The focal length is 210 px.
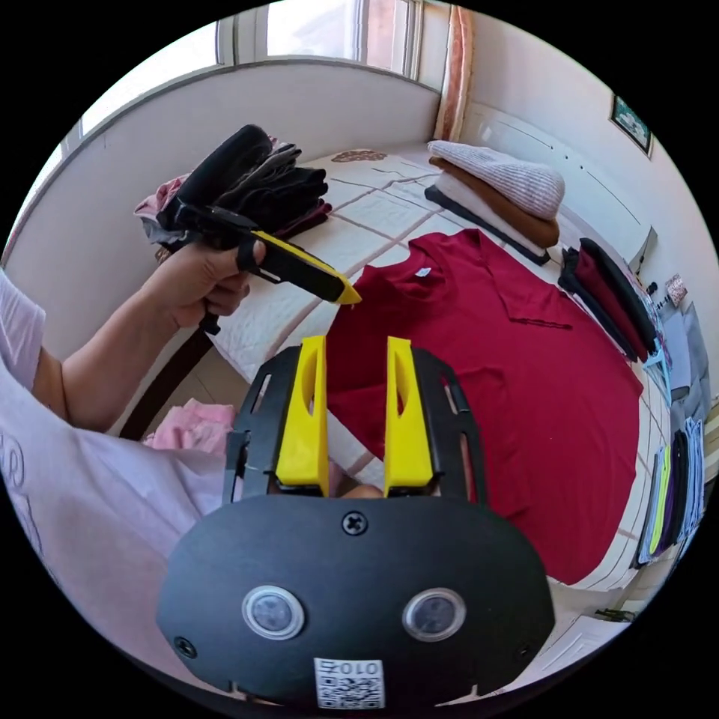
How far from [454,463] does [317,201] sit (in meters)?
0.510

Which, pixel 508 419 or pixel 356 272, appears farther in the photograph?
pixel 356 272

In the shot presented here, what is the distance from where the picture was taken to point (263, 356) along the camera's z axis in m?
0.303

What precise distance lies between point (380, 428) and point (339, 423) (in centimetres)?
6.0

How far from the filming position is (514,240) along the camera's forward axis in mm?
404

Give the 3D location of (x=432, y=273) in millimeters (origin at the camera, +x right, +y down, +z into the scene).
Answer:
(128, -164, 341)

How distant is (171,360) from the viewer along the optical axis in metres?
0.791

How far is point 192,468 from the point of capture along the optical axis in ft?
0.730

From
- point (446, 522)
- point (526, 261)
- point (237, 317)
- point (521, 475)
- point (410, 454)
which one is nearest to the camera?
point (446, 522)

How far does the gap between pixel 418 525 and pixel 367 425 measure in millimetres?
196

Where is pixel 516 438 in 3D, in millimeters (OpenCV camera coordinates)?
(214, 99, 231)

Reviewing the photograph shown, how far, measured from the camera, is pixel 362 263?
0.350 m

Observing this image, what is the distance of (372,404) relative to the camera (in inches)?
9.73

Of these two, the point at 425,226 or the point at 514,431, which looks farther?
the point at 425,226

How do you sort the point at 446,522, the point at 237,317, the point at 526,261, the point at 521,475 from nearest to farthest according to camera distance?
the point at 446,522 < the point at 521,475 < the point at 237,317 < the point at 526,261

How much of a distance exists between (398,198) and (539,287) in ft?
1.431

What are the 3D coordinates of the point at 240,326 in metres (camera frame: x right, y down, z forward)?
(-0.202, -0.067, 0.317)

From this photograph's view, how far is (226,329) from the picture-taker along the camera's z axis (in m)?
0.326

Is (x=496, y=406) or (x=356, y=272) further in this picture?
(x=356, y=272)

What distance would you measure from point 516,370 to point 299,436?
328mm

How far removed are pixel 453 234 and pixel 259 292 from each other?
437 mm

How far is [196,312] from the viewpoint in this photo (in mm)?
158

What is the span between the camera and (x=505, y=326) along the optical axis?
30.1 centimetres
